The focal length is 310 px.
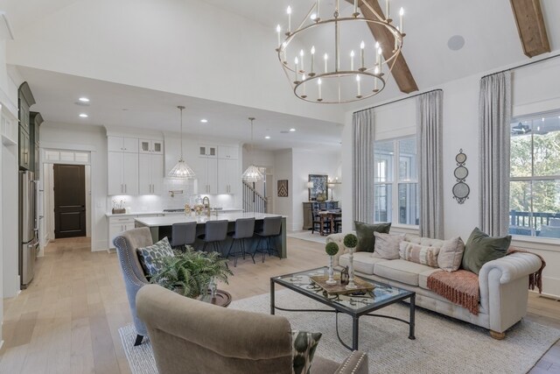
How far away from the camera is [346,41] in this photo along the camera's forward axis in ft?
18.0

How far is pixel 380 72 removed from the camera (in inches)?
103

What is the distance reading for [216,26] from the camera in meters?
4.92

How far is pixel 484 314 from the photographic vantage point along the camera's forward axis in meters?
2.95

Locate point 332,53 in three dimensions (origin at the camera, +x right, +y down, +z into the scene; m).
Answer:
(1.00, -2.54, 5.90)

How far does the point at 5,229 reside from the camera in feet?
13.0

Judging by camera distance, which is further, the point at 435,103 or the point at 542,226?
the point at 435,103

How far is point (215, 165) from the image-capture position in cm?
901

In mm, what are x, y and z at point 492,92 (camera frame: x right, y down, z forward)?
(3082, -1372, 4480)

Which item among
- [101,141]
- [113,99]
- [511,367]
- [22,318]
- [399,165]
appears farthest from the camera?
[101,141]

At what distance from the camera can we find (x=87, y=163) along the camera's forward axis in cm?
755

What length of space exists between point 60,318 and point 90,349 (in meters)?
0.98

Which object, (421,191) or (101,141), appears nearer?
(421,191)

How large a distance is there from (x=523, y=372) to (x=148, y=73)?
17.3ft

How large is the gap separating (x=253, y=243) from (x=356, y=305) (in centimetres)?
411

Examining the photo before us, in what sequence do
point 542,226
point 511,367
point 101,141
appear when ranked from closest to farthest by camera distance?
point 511,367, point 542,226, point 101,141

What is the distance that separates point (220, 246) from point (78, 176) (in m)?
6.09

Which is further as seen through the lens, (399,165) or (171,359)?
(399,165)

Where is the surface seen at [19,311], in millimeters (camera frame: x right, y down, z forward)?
(-3060, 1461, 3627)

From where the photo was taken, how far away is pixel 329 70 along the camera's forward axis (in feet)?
20.5

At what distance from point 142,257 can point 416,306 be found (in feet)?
10.1

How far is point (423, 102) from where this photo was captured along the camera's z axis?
540 centimetres

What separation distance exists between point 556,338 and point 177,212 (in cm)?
750
